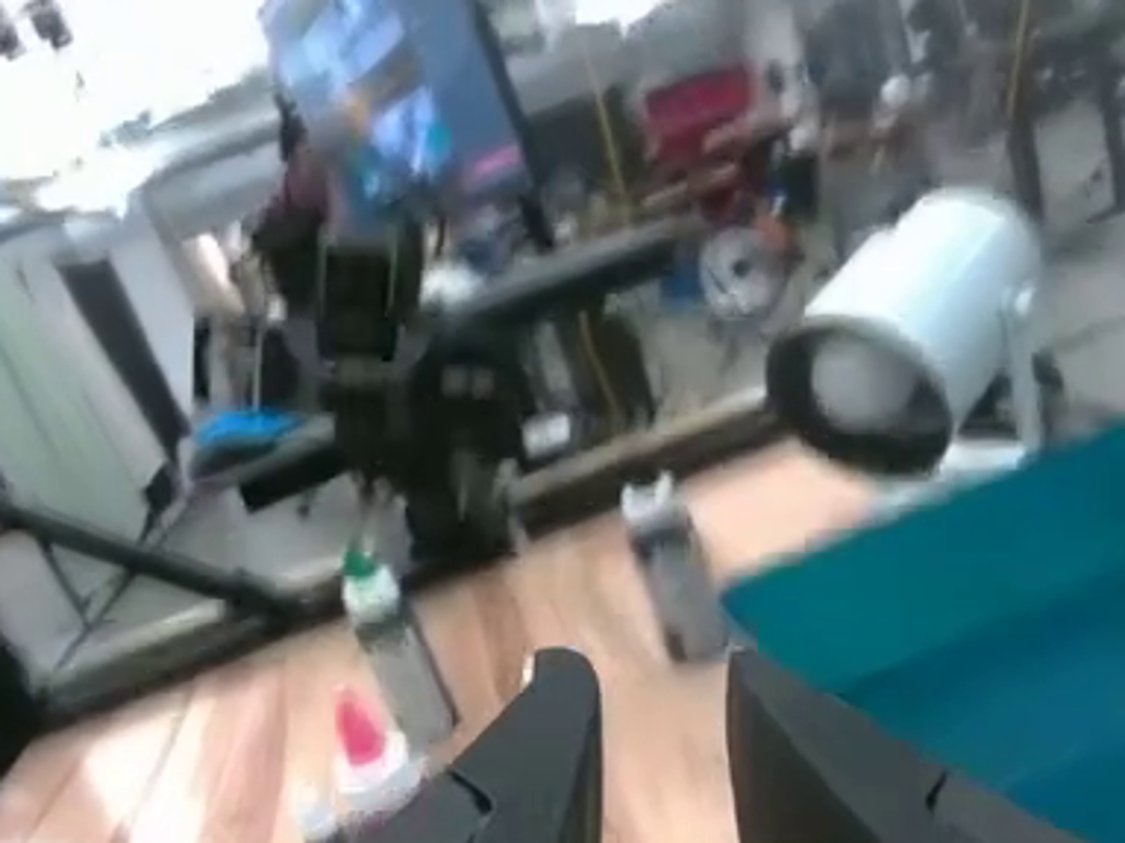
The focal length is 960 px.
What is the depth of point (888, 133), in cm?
442.0
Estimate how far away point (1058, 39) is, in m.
4.11
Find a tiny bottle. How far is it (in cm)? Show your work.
Location: (665, 541)
Edge pixels: (647, 486), (704, 659)
Size in pixels = sqrt((704 - 647)^2 + (659 - 486)^2) = 182 px
True size ≈ 9.6 cm
Distance = focal length * true size / size in pixels = 960 * 9.6 / 182 = 50.6 cm
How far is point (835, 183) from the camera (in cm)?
457.8
